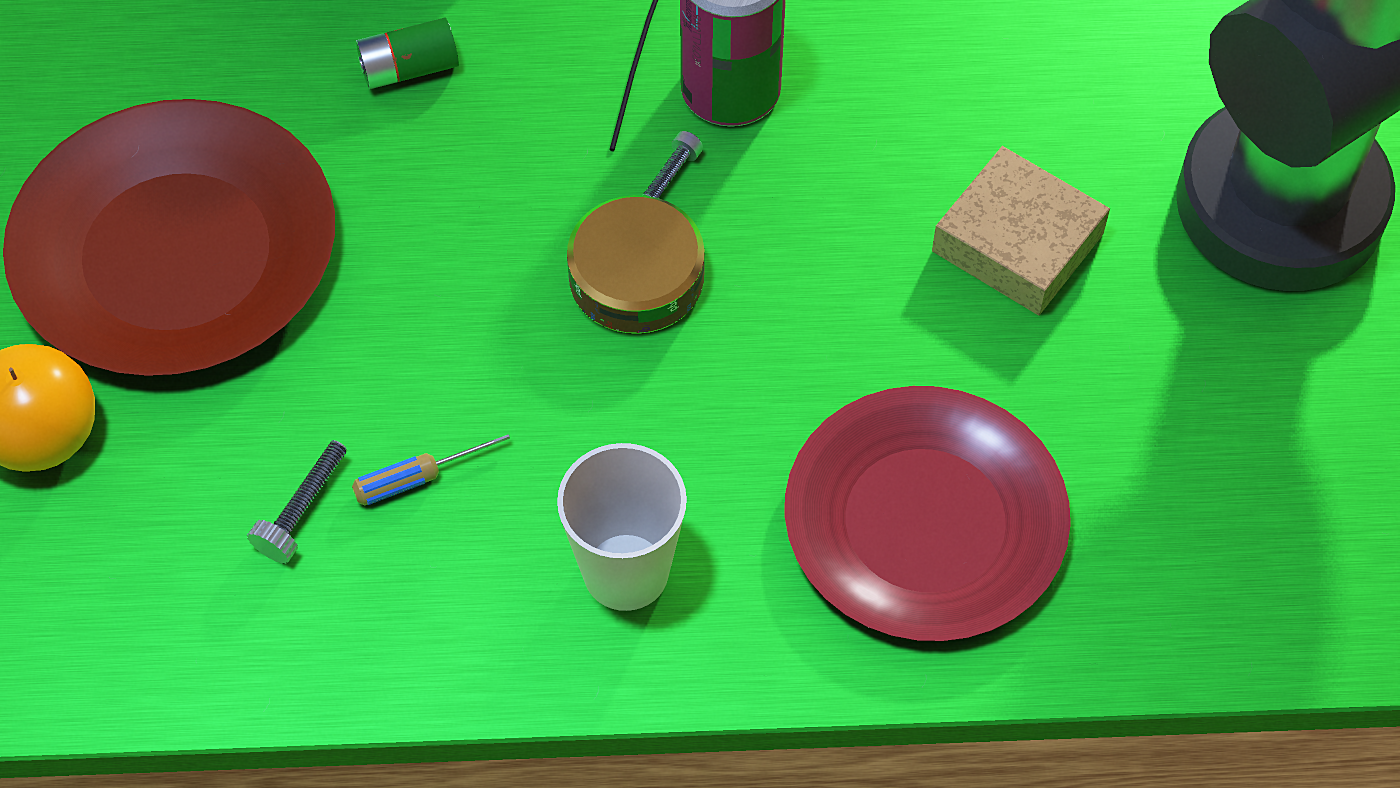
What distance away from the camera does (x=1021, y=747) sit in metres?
2.134

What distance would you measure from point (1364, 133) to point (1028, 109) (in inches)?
10.03

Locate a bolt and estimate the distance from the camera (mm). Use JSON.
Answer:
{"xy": [279, 532], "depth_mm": 1412}

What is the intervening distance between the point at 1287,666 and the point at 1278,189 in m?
0.294

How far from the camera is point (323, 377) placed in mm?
1495

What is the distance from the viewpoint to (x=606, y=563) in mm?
1343

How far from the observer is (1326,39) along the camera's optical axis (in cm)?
135.6

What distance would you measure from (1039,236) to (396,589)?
1.479 feet

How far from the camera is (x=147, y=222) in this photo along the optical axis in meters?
1.546

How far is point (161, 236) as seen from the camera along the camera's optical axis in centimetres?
154.1

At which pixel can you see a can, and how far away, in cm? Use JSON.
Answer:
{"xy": [636, 264], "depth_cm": 149.4}

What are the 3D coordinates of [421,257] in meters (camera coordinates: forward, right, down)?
(1.538, -0.176, -0.086)

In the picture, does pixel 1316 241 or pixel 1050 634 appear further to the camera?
pixel 1316 241

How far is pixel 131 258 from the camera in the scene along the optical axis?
60.34 inches

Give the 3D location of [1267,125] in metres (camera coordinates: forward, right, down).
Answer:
(1.418, 0.331, -0.157)

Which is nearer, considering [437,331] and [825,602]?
[825,602]

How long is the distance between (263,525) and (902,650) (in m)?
0.378

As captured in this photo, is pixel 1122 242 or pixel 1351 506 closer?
pixel 1351 506

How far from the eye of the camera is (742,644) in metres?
1.407
